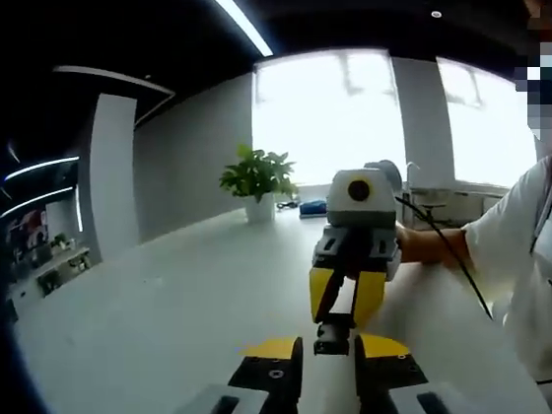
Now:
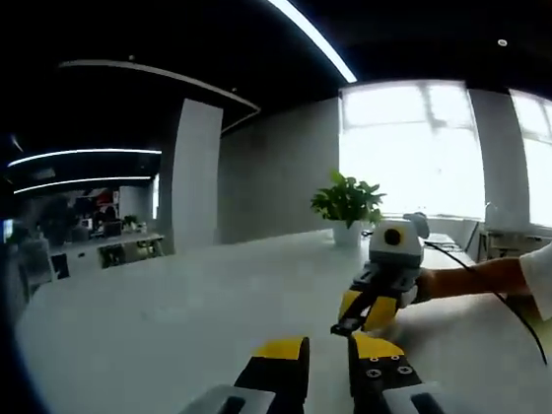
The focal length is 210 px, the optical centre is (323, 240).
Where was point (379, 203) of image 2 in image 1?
[289, 172]
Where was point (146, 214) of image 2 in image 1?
[73, 229]
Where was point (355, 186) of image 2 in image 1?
[262, 158]
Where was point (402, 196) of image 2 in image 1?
[319, 165]
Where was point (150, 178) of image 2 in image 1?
[72, 189]
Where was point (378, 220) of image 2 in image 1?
[289, 189]
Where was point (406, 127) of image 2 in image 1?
[322, 96]
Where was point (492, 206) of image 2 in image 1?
[414, 166]
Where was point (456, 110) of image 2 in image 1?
[377, 77]
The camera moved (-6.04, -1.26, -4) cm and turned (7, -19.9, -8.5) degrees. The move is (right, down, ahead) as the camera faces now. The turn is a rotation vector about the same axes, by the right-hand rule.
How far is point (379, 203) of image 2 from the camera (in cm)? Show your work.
In image 1: (289, 172)
Lens distortion: small
With the camera's turn undone = (289, 172) rotated by (-7, 19.9, 8.5) degrees = (371, 200)
Disparity in x = 371 − 379 = -8 px, too small to triangulate
Depth by eye ≈ 102.9 cm
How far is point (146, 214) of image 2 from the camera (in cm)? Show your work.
In image 1: (73, 229)
Lens distortion: too large to triangulate
Depth by eye ≈ 355.1 cm
